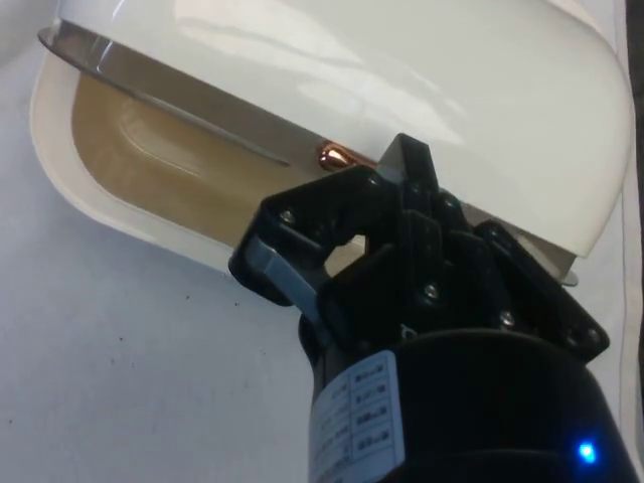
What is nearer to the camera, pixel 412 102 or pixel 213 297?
pixel 412 102

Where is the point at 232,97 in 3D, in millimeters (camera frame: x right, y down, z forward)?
(-40, -68, 270)

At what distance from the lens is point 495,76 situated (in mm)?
300

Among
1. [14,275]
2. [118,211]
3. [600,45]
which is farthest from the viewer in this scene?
[14,275]

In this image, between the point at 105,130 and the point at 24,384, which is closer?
the point at 105,130

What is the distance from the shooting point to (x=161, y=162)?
20.73 inches

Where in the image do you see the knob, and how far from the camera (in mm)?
[330, 157], 281 mm

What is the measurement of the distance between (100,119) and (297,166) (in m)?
0.24

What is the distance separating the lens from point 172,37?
26.0 cm

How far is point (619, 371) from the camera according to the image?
0.65 meters

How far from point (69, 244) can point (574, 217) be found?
16.42 inches

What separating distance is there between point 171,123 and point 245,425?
0.31m

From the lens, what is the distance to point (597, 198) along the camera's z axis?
0.32 metres

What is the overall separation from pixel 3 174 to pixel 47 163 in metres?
0.16

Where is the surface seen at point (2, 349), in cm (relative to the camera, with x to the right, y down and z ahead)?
(-29.4, 8.9, 56.5)

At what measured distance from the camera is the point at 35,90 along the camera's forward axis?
36.7 centimetres

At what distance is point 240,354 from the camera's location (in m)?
0.59

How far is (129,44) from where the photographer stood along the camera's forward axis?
0.26 m
